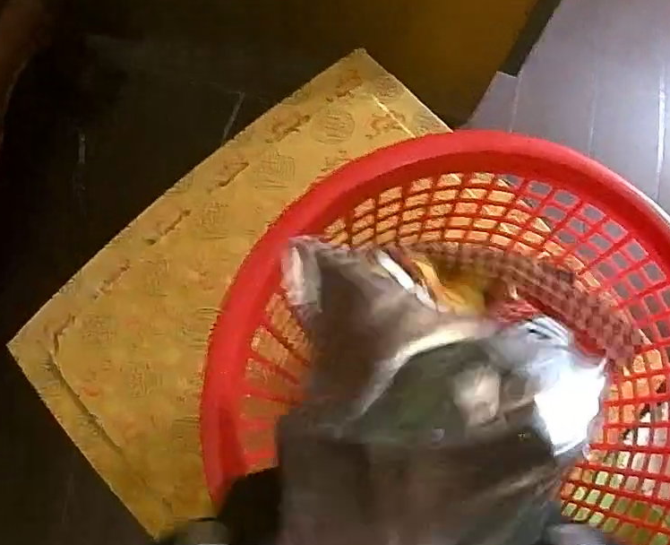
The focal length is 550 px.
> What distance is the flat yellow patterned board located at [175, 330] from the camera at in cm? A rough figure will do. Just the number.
37
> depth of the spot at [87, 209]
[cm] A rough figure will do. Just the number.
56
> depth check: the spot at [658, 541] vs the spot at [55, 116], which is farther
spot at [55, 116]
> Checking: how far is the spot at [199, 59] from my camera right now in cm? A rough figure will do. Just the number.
61
